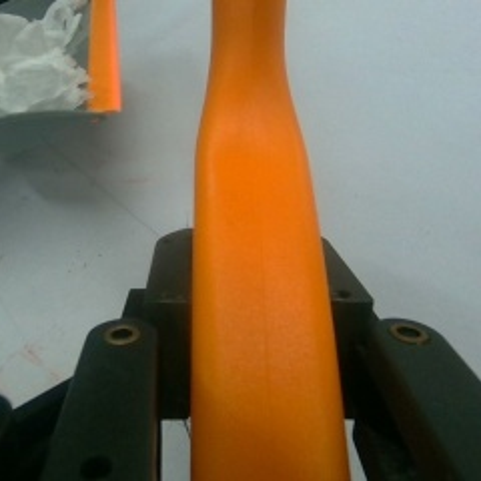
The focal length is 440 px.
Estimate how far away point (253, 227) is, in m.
0.080
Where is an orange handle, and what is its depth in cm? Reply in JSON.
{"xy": [267, 393], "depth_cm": 6.7}
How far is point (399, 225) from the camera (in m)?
0.217
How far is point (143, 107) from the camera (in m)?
0.343
